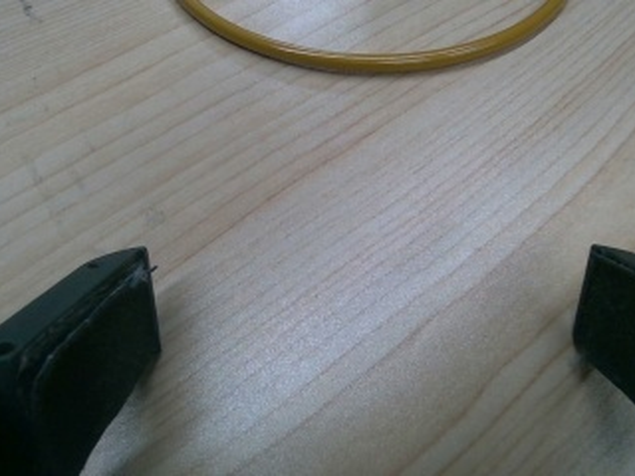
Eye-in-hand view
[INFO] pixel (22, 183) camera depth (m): 0.117
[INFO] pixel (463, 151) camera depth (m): 0.120
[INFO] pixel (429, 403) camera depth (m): 0.091
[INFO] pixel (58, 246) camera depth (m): 0.109
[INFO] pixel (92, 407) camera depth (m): 0.065
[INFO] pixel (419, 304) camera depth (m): 0.101
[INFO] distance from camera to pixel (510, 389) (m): 0.092
